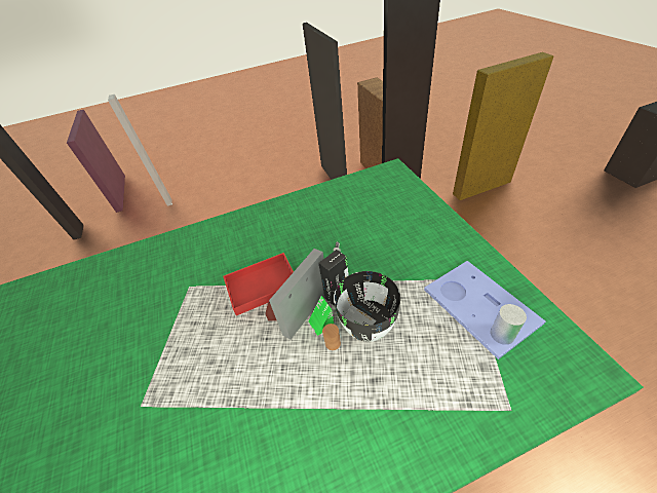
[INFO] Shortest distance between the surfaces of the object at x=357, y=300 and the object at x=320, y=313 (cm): 0.8 centimetres
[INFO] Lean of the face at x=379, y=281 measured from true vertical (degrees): 4°
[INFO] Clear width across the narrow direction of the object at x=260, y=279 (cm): 10.0 centimetres
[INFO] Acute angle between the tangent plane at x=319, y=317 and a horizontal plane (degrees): 57°
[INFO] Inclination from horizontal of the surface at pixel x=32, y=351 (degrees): 0°
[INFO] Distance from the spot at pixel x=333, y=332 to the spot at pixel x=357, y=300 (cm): 11.3 centimetres
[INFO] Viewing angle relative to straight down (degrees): 44°
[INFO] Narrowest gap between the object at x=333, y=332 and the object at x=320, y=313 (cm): 1.6 centimetres
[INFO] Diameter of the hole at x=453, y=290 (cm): 5.3 centimetres
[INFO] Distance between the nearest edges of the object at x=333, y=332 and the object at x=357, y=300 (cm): 1.0 centimetres
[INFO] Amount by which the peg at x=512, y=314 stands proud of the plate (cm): 7.0 centimetres
